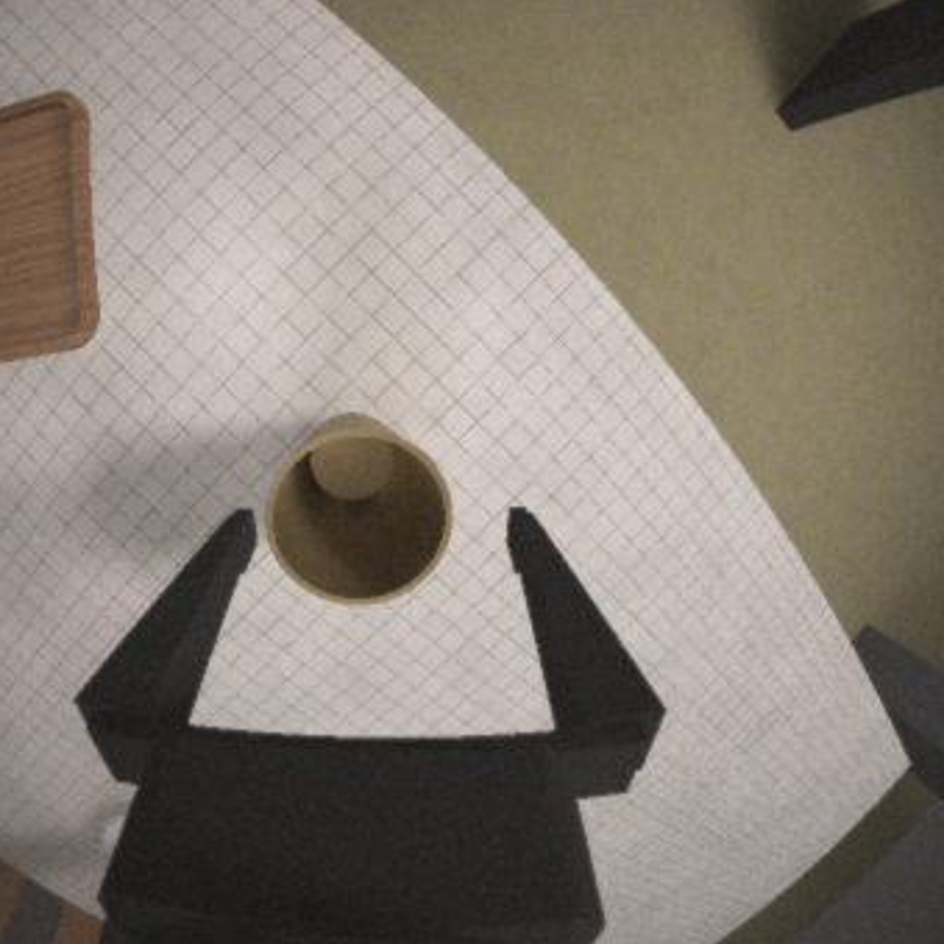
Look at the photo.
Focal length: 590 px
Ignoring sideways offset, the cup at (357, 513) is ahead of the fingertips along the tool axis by 0.110 metres.
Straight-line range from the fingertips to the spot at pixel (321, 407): 0.144 metres.
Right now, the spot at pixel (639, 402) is 0.216 metres from the gripper tips.
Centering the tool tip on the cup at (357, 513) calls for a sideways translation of 0.018 metres to the left.
